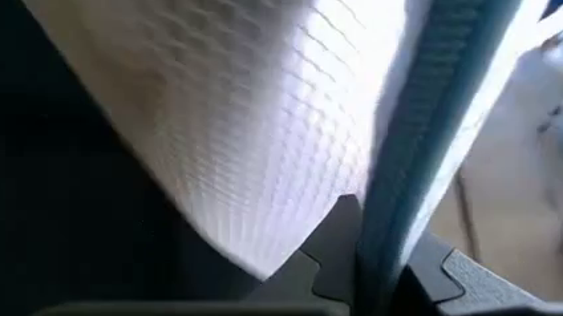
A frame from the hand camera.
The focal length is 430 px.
In the actual world, the spot at pixel (554, 101) is how far from the spot at pixel (522, 96)? Give it in metres.
Answer:
Around 0.49 m
In the actual world, the spot at pixel (490, 242) is how far from the spot at pixel (501, 137)? Give it in metres.
Answer:
Around 0.74 m
In the actual world, the spot at pixel (380, 187) is how far from the spot at pixel (90, 148)? Give it in metres.
Answer:
Around 0.26 m
From where the camera sits, does the spot at pixel (501, 137) lie nearer than the spot at pixel (554, 101)?
Answer:
Yes
